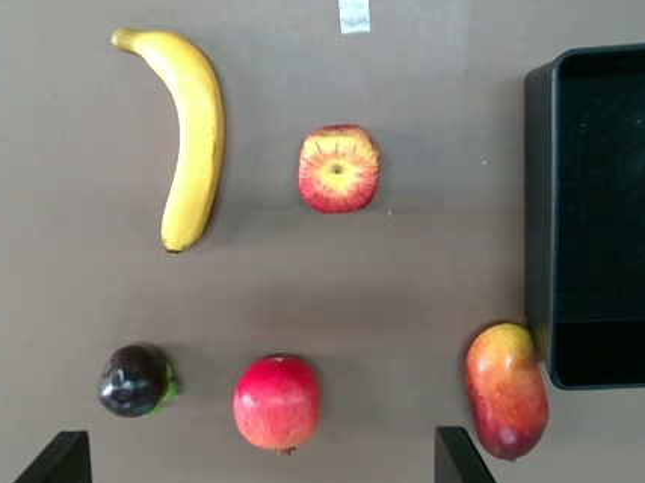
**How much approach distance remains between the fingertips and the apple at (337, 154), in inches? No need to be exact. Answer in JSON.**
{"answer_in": 11}

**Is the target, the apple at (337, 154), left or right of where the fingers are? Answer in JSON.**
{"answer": "right"}

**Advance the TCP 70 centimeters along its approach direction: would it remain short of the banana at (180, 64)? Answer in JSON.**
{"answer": false}

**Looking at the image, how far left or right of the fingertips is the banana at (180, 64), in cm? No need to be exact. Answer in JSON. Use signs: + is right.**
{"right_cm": -9}

